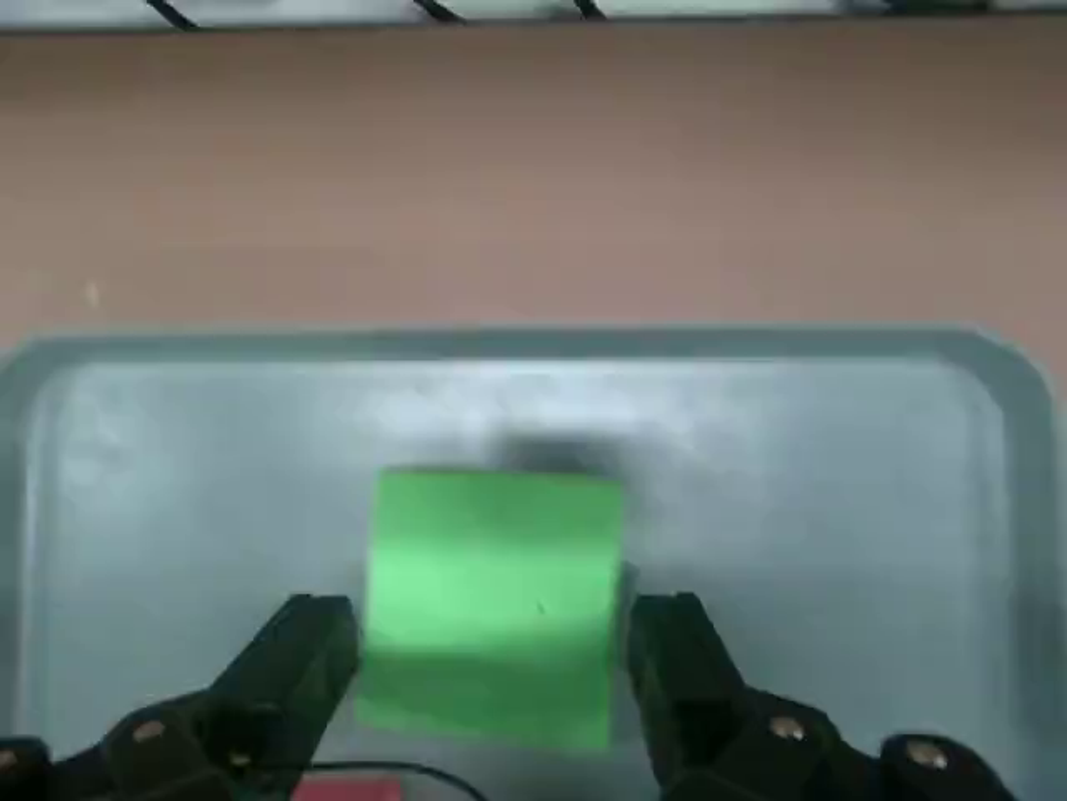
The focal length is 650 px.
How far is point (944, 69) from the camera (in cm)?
21.9
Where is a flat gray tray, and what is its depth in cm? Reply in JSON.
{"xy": [869, 501], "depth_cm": 21.0}
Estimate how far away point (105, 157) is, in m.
0.230
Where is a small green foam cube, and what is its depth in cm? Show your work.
Position in the image: (494, 599)
Endpoints: (480, 732), (504, 471)
Apparent span = √((504 - 480)² + (732 - 471)²) = 262 px
Real span ≈ 5.9 cm
Depth = focal length × real span / apparent span = 650 × 5.9 / 262 = 14.6 cm
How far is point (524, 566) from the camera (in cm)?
14.8
